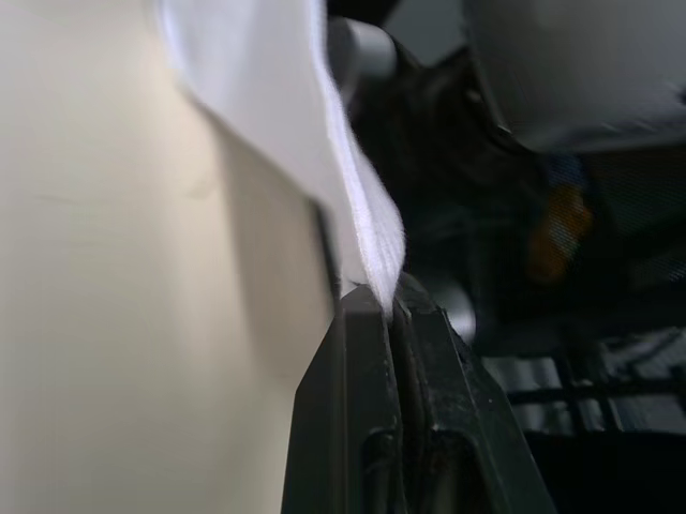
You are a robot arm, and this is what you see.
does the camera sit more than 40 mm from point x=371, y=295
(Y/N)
Y.
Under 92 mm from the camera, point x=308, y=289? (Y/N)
N.
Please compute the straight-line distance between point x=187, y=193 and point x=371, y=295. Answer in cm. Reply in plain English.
The real-world distance between point x=187, y=193 and point x=371, y=295 is approximately 12.0 cm.
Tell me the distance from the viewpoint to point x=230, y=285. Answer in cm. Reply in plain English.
From the lens, point x=230, y=285 is about 16.7 cm away.
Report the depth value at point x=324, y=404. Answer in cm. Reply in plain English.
The camera sees point x=324, y=404 at a depth of 6.0 cm.
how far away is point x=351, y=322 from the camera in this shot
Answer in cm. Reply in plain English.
Looking through the camera, point x=351, y=322 is about 7.1 cm away.
